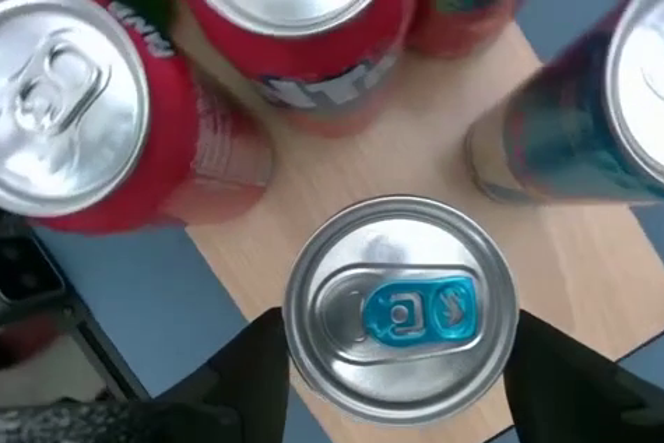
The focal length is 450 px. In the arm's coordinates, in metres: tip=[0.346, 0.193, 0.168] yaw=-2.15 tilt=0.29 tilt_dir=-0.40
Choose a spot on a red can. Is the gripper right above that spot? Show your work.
Red can: pixel (45, 113)
Going straight down, the gripper lands at: (402, 329)
Gap right in the image ≈ -0.088 m
Gap up in the image ≈ 0.052 m
Image right, in the arm's axes = (cos(yaw), sin(yaw)) = (cos(-2.15), sin(-2.15)) = (-0.547, -0.837)
Image up, in the arm's axes = (-sin(yaw), cos(yaw)) = (0.837, -0.547)
Move = gap right × image right + gap up × image up = -0.088 × (-0.547, -0.837) + 0.052 × (0.837, -0.547) = (0.092, 0.045) m
Goal = tip + move = (0.346, 0.193) + (0.092, 0.045) = (0.438, 0.238) m
Length of the move = √(0.092² + 0.045²) = 0.102 m
Lined up (within 0.02 m)? 0.102 ≥ 0.02, so no
